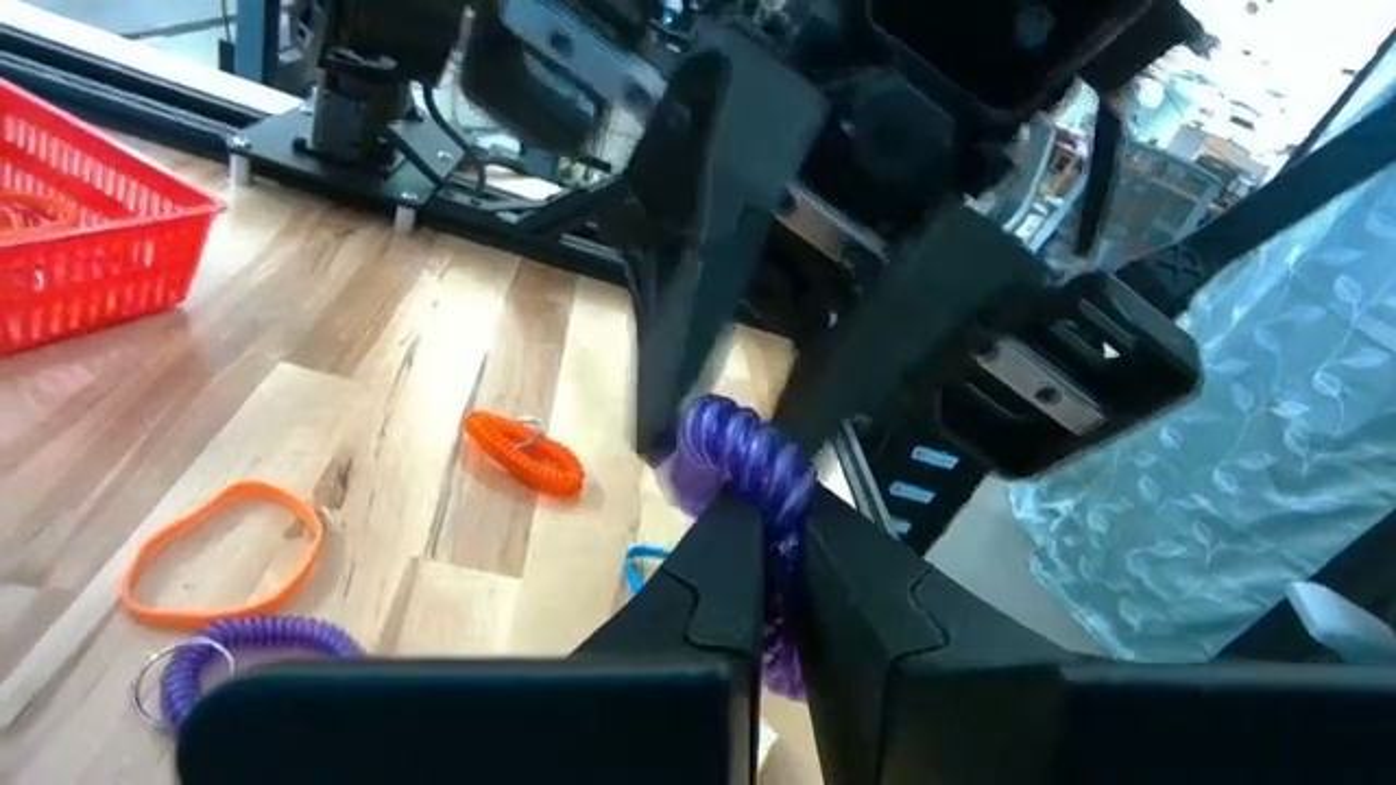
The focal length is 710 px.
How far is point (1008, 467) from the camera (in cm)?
19.2
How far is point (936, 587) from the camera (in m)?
0.070
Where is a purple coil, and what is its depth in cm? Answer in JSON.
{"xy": [289, 633], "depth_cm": 22.2}
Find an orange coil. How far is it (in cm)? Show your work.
Pixel: (535, 459)
Edge pixels: (467, 417), (582, 488)
Size in pixels = sqrt((582 - 467)^2 + (488 - 417)^2) = 135 px
Actual size ≈ 6.4 cm
Depth = focal length * actual size / size in pixels = 710 * 6.4 / 135 = 33.7 cm
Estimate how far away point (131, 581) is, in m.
0.223
